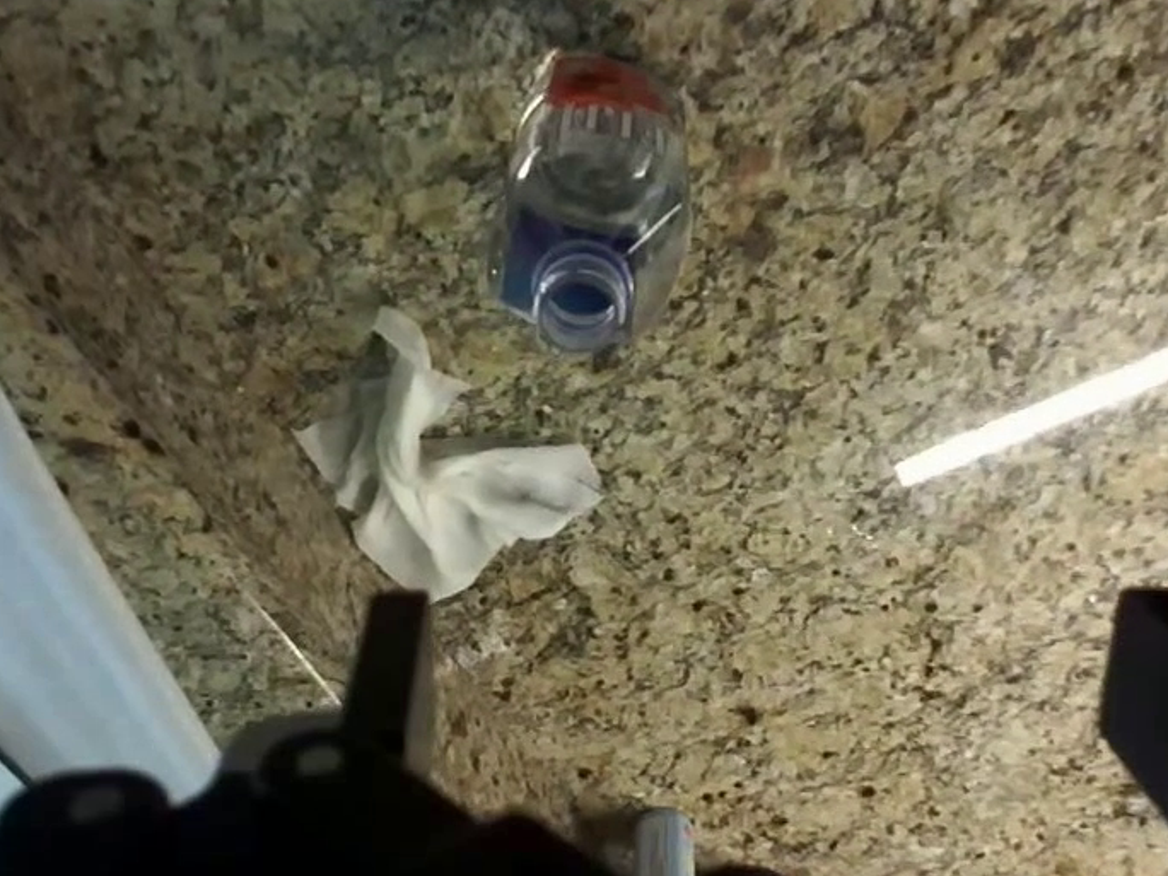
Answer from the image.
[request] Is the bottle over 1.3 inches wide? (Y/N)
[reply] Y
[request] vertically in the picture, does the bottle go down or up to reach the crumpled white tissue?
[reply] down
